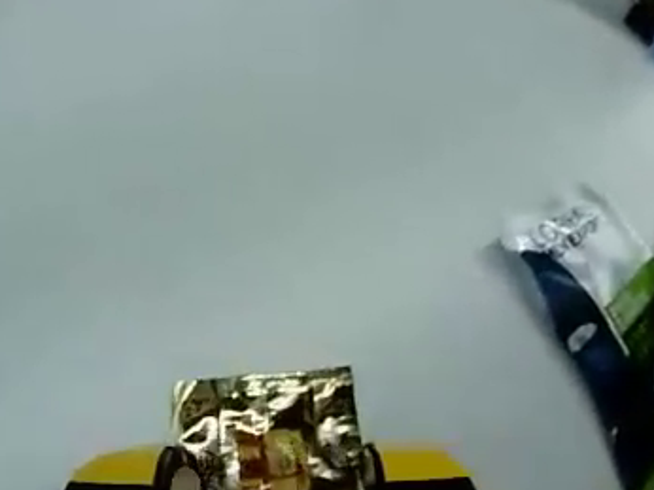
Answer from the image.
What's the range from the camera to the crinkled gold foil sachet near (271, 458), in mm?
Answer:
approx. 111 millimeters
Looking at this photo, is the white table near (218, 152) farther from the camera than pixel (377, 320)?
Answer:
yes
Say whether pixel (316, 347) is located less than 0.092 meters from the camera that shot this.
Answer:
no
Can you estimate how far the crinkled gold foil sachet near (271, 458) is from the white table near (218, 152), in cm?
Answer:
approx. 14.1 centimeters
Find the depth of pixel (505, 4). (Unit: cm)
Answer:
approx. 42.9 centimeters
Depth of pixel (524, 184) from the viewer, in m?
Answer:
approx. 0.208 meters
